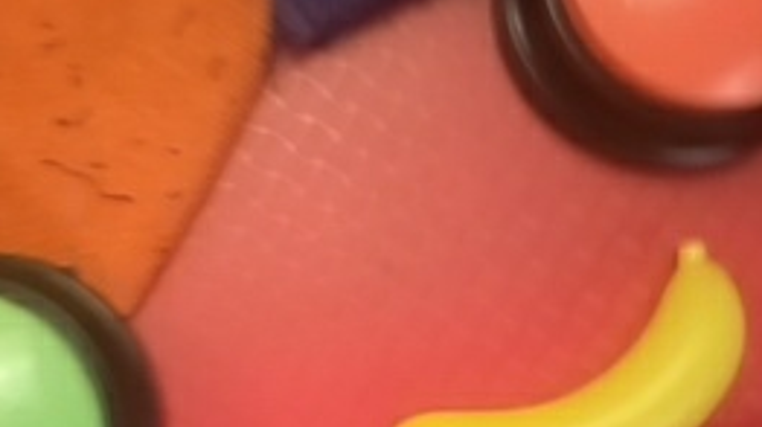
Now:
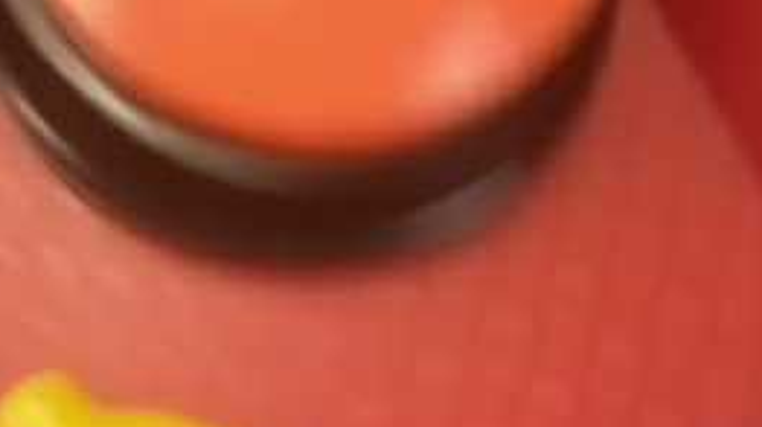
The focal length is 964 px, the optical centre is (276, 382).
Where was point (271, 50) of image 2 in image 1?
[661, 48]
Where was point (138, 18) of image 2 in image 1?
[608, 17]
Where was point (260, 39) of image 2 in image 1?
[658, 42]
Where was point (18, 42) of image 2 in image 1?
[535, 7]
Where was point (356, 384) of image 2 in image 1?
[625, 229]
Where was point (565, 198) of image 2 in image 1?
out of view
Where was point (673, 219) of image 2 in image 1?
out of view
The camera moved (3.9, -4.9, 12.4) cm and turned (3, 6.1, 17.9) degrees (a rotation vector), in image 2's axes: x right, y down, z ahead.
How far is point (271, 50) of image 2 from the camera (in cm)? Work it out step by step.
Same point in image 1: (661, 48)
Lens distortion: too large to triangulate
Depth by eye ≈ 9.8 cm
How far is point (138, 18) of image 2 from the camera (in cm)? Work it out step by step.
Same point in image 1: (608, 17)
Lens distortion: too large to triangulate
Depth by eye ≈ 9.7 cm
